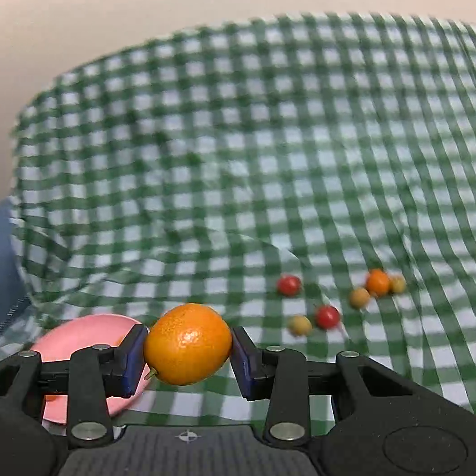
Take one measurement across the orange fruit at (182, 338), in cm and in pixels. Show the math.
Actual size ≈ 3.0 cm
Edge pixels: (164, 314), (210, 375)
Size in pixels = √((210 - 164)² + (375 - 314)²) = 76 px
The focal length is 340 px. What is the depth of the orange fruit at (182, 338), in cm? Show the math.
Distance = focal length · actual size / size in pixels = 340 · 3.0 / 76 = 13.4 cm
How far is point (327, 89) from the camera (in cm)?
61.5
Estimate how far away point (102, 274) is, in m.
0.636
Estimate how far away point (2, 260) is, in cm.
53.0
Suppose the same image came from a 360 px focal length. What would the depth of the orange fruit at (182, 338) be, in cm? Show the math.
Distance = focal length · actual size / size in pixels = 360 · 3.0 / 76 = 14.2 cm
